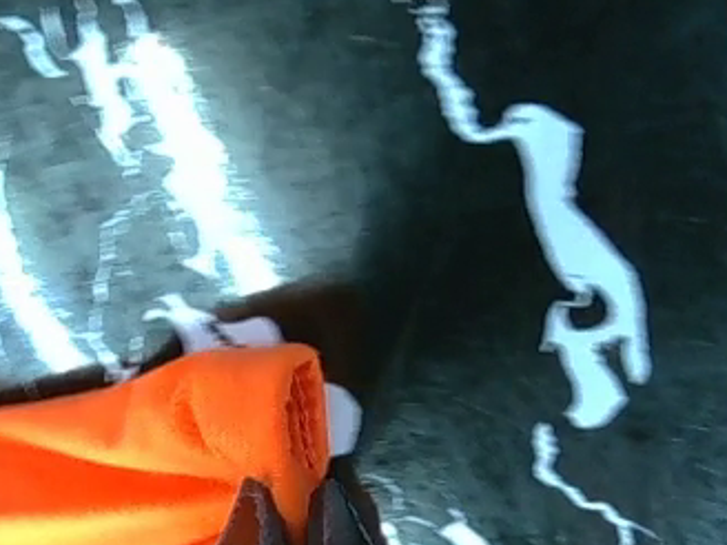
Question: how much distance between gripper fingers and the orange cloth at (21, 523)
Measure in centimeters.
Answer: about 4.8 cm

